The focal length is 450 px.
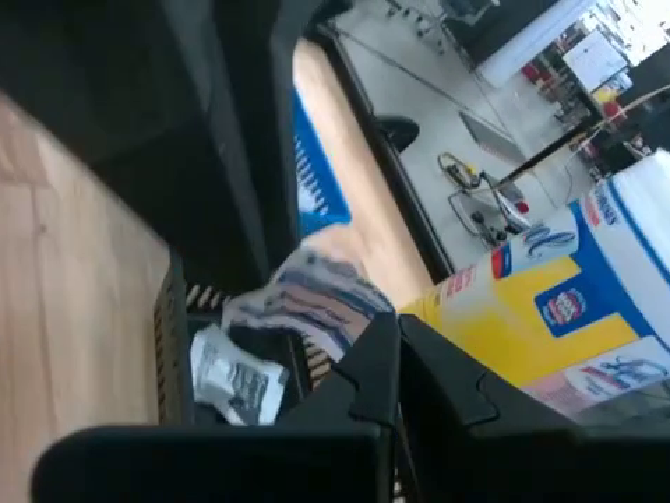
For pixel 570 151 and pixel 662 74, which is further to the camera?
pixel 570 151

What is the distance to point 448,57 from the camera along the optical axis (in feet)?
14.966

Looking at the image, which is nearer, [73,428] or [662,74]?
[73,428]

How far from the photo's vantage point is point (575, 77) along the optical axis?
401.7cm

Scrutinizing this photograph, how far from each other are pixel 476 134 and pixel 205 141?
4.346 meters

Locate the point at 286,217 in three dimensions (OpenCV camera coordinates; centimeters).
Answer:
(-1.0, -0.7, 9.9)

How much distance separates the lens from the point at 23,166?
0.743ft

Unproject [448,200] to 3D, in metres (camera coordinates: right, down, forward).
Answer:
(0.787, -0.351, 3.101)

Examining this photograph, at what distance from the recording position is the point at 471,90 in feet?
14.826

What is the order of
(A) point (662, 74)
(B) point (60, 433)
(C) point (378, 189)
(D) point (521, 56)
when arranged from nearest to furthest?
(B) point (60, 433)
(C) point (378, 189)
(A) point (662, 74)
(D) point (521, 56)

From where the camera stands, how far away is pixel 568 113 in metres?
4.086

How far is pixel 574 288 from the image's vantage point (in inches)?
8.63

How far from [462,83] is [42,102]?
4.866 meters

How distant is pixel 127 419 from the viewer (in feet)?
0.638

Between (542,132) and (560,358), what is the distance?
14.951 feet

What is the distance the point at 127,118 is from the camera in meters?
0.066

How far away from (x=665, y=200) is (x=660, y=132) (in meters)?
3.677
